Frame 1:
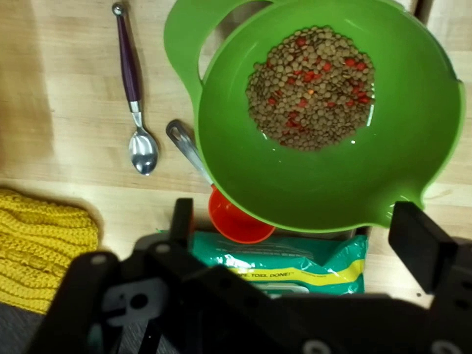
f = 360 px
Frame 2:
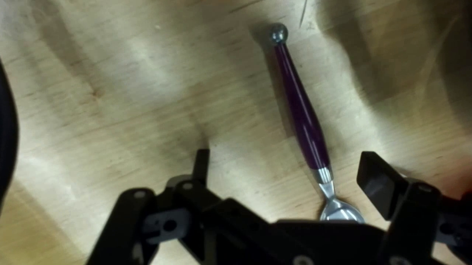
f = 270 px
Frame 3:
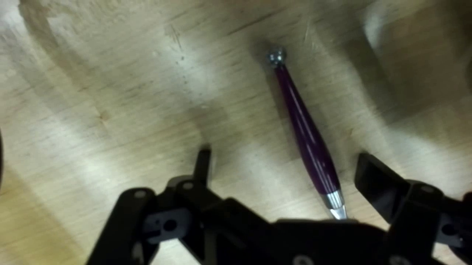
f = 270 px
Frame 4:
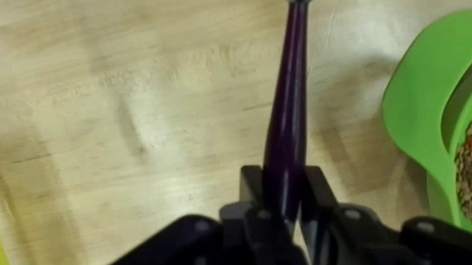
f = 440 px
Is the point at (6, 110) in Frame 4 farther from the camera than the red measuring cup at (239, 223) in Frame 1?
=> no
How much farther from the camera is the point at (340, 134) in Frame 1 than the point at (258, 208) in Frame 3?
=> 17.6 cm
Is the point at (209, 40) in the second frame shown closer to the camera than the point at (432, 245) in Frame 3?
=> no
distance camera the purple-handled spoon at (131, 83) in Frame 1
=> about 33.2 cm
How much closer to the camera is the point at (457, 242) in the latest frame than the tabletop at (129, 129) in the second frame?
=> 3.4 cm
